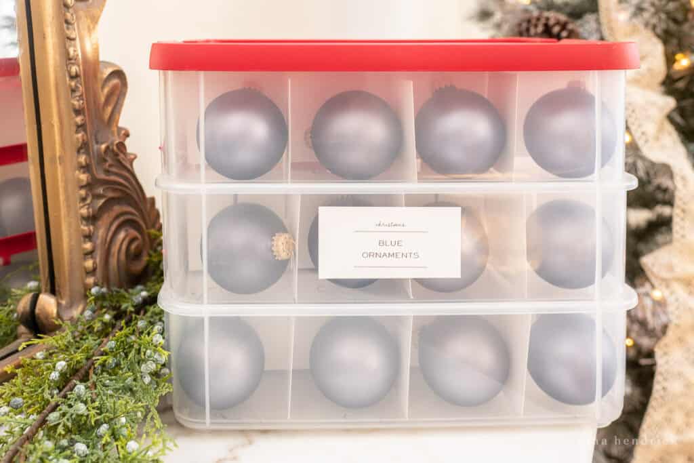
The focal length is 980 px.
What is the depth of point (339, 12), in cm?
96.8
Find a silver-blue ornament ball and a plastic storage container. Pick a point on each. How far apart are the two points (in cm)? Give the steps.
Silver-blue ornament ball: pixel (570, 358), depth ≈ 71.6 cm
Plastic storage container: pixel (394, 230), depth ≈ 70.5 cm
Difference in the image plane ≈ 15.9 cm
Depth difference = 71.6 - 70.5 = 1.1 cm
Distance = sqrt(difference in the image plane^2 + depth difference^2) = sqrt(15.9^2 + 1.1^2) = 15.9 cm
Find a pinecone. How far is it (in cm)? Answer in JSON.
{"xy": [547, 26], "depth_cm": 99.4}
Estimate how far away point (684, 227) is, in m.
1.08
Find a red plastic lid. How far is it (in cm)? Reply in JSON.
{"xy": [392, 55], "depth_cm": 68.0}
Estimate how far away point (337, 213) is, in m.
0.70
